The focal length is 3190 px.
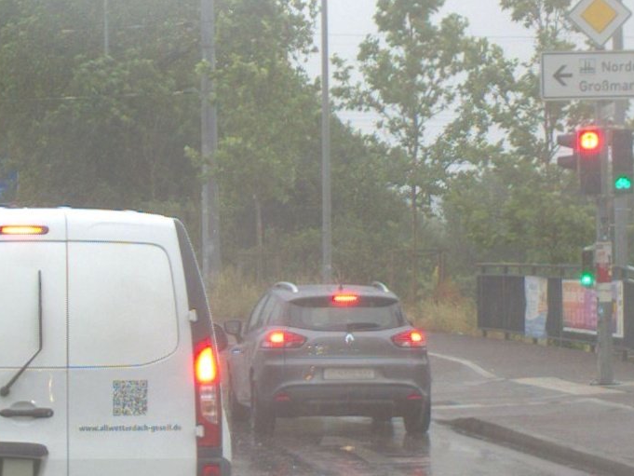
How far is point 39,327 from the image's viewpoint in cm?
1362

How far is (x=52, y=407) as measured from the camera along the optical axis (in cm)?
1358

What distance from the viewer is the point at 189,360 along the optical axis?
1371 centimetres

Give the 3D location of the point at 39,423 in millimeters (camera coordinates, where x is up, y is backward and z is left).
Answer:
(-788, -13573, 1185)

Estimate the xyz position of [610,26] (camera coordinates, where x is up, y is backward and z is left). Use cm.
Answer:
(260, -3997, -363)

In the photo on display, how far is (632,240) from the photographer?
131 feet

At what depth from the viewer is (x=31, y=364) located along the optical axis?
13596mm

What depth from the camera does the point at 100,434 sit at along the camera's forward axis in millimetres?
13637

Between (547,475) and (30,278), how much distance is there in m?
26.7

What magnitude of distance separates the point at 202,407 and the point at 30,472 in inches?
31.2

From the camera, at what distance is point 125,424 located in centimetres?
1363

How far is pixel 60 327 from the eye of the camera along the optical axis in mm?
13639

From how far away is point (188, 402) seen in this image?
13.7 metres

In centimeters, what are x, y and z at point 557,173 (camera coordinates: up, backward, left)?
(114, -5742, -429)
